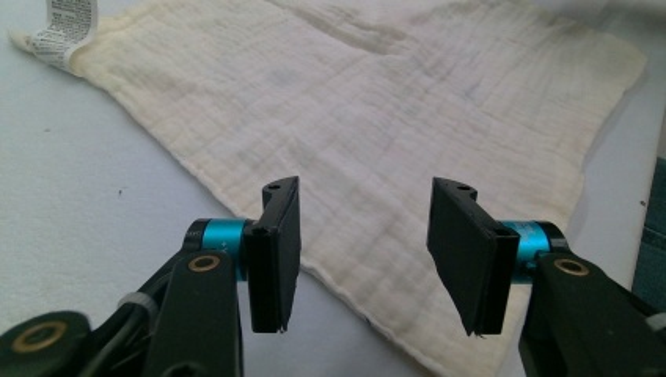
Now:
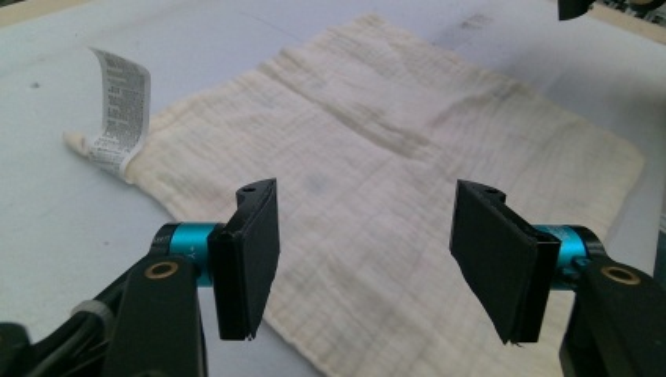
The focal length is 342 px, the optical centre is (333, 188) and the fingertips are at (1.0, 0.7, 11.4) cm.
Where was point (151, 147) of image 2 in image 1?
[103, 45]
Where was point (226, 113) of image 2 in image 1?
[189, 17]
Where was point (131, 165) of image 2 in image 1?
[77, 57]
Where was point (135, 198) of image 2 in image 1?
[84, 91]
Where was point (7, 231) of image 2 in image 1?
out of view
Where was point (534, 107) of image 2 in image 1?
[527, 14]
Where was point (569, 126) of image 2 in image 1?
[564, 31]
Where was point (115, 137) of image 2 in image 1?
[61, 30]
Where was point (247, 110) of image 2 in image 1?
[211, 14]
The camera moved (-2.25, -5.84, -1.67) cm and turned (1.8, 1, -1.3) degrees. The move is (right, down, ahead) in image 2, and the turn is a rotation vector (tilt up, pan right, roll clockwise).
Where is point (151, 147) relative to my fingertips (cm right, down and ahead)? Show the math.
Match in image 1: (103, 45)
Lens distortion: small
With the camera's turn undone = (103, 45) rotated by (-1.8, -1, 1.3) degrees = (100, 51)
Disparity in y = 51 − 147 = -96 px
Pixels from centre = 51 − 188 = -137 px
Depth = (focal length × move down − pixels from centre × move ahead) ÷ disparity = (342 × (-5.84) − (-137) × (-1.67)) ÷ (-96) = (-1997.28 − 228.79) ÷ (-96) = -2226.07 ÷ (-96) = 23.2 cm
Right of the camera = (x − centre x) × depth ÷ focal length = (151 − 333) × 23.2 ÷ 342 = -12.3 cm
Down from the camera = (y − centre y) × depth ÷ focal length = (147 − 188) × 23.2 ÷ 342 = -2.8 cm
Offset = (right, down, depth) − fingertips = (-12.3, -2.8, 23.2) − (1.0, 0.7, 11.4) = (-13.3, -3.5, 11.8) cm
Is that point where the fingertips would close? no
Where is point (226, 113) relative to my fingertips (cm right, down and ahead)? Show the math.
Match in image 1: (189, 17)
Lens distortion: small
With the camera's turn undone = (189, 17) rotated by (-1.8, -1, 1.3) degrees = (188, 26)
Disparity in y = 26 − 113 = -87 px
Pixels from centre = 26 − 188 = -162 px
Depth = (focal length × move down − pixels from centre × move ahead) ÷ disparity = (342 × (-5.84) − (-162) × (-1.67)) ÷ (-87) = (-1997.28 − 270.54) ÷ (-87) = -2267.82 ÷ (-87) = 26.1 cm
Right of the camera = (x − centre x) × depth ÷ focal length = (226 − 333) × 26.1 ÷ 342 = -8.2 cm
Down from the camera = (y − centre y) × depth ÷ focal length = (113 − 188) × 26.1 ÷ 342 = -5.7 cm
Offset = (right, down, depth) − fingertips = (-8.2, -5.7, 26.1) − (1.0, 0.7, 11.4) = (-9.2, -6.4, 14.7) cm
Is that point where the fingertips would close? no
